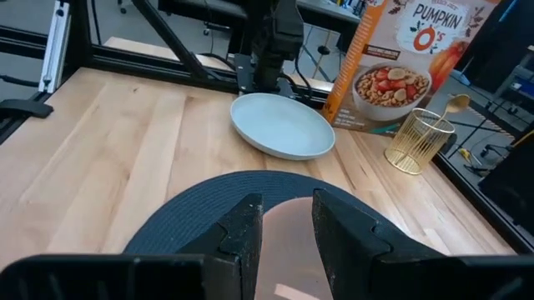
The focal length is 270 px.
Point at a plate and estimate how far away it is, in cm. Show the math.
Location: (280, 126)
Endpoints: (230, 110), (333, 144)
Span in pixels = √((333 − 230)² + (144 − 110)²) = 108 px
True span ≈ 19.3 cm
Distance = focal length × true span ÷ span in pixels = 270 × 19.3 ÷ 108 = 48.2 cm
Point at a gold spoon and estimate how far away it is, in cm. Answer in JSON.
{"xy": [459, 103], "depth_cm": 50.1}
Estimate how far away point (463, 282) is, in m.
0.035
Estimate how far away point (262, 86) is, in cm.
58.0
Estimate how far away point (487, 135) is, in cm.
327.1
